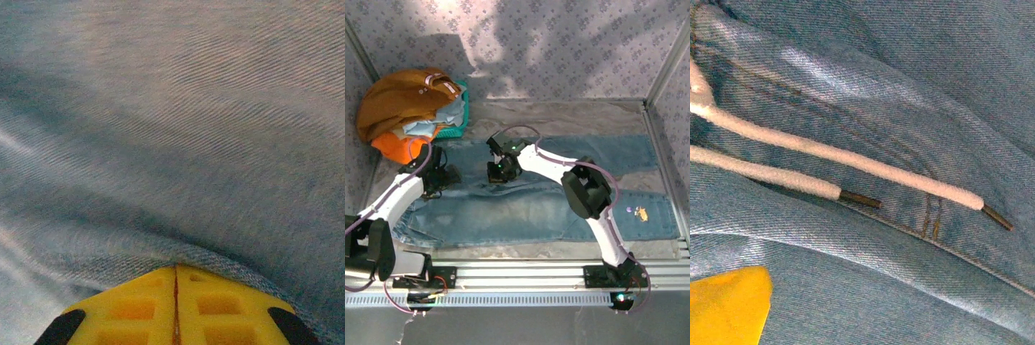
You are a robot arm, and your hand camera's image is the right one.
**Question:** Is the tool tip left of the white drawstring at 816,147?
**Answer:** No.

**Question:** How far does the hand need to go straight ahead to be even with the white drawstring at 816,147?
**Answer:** 5.6 centimetres.

